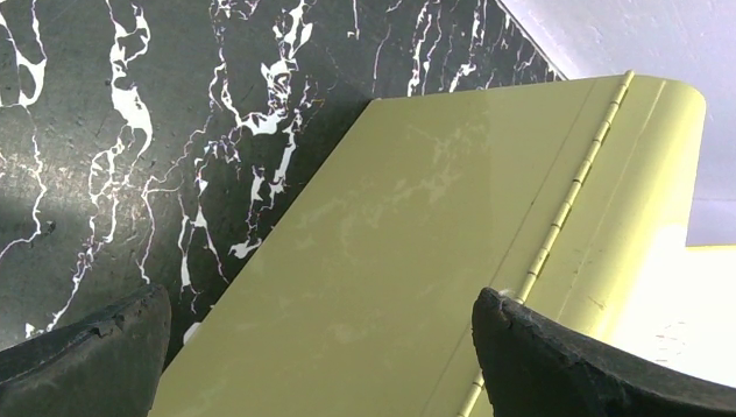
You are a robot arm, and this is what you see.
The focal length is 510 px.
Which one is closer up, pixel column 653, row 18 or pixel column 231, row 68?
Pretty sure it's pixel column 231, row 68.
For this image, determine the depth of pixel column 185, row 366. A rough figure will do.
27cm, roughly.
How far into the scene is pixel column 71, row 146, counting from the camera? A rough figure will do.
Roughly 23cm from the viewpoint.
